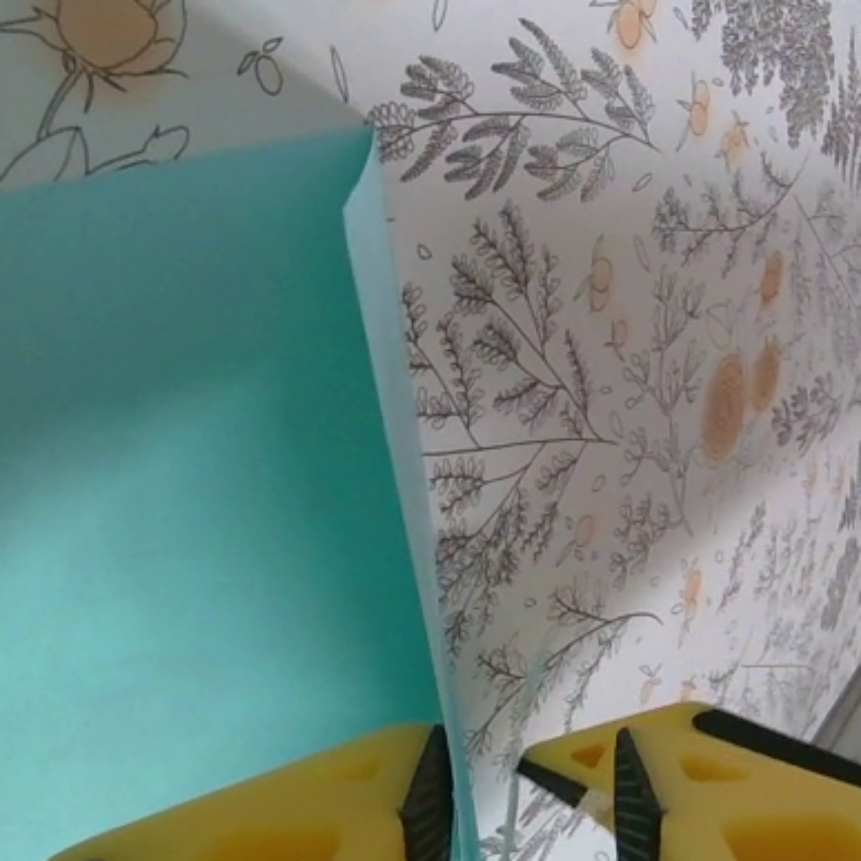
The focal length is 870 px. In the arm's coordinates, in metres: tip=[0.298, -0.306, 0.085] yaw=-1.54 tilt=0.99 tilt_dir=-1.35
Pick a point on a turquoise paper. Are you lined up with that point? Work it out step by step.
Turquoise paper: pixel (101, 528)
Going straight down, the gripper lands at: (166, 611)
Error right in the picture ≈ -0.008 m
Error up in the picture ≈ 0.016 m
Picture right, in the arm's axes = (cos(yaw), sin(yaw)) = (cos(-1.54), sin(-1.54)) = (0.031, -1.000)
Picture up, in the arm's axes = (-sin(yaw), cos(yaw)) = (1.000, 0.031)
Move = error right * picture right + error up * picture up = -0.008 * (0.031, -1.000) + 0.016 * (1.000, 0.031) = (0.016, 0.008) m
Target = tip + move = (0.298, -0.306) + (0.016, 0.008) = (0.314, -0.298) m
Length of the move = sqrt(0.016^2 + 0.008^2) = 0.018 m
Lined up (within 0.02 m)? 0.018 < 0.02, so yes
